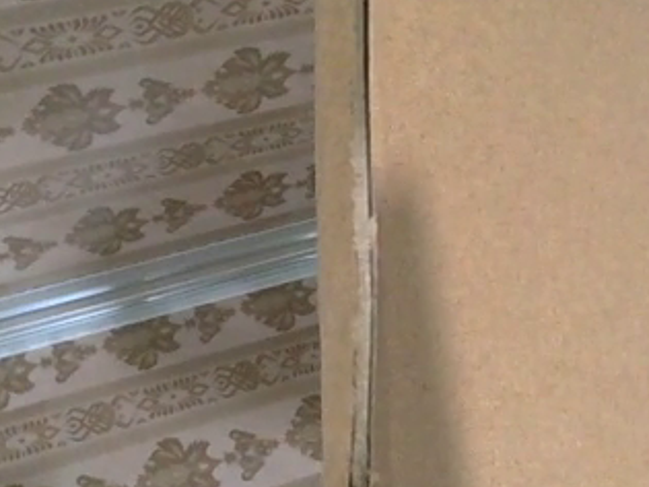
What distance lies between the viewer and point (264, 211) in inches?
30.28

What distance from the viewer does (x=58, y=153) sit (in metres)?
0.620

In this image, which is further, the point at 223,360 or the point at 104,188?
the point at 223,360

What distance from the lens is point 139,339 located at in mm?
758

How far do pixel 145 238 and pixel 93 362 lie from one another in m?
0.124

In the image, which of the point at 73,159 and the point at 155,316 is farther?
the point at 155,316

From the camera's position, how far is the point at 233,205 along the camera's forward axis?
2.454ft

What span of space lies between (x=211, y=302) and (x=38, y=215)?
190 mm

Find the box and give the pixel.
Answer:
(590, 306)

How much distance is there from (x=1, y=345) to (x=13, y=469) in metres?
0.117

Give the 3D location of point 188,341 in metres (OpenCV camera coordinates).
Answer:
(-0.129, 0.093, 0.760)

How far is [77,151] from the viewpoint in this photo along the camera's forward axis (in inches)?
24.59

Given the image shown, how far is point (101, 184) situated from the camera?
2.180ft

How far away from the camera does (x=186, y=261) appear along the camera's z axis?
77.0 cm

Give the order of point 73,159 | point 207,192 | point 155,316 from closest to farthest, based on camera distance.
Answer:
point 73,159, point 207,192, point 155,316

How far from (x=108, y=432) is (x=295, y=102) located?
331 millimetres

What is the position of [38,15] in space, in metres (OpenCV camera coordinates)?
(-0.182, -0.144, 0.518)

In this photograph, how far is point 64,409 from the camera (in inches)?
28.11
